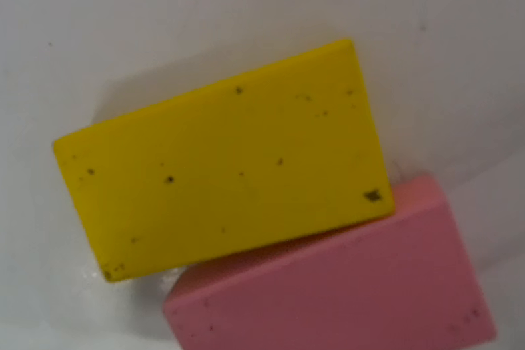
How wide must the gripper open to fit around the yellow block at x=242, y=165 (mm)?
Approximately 30 mm.
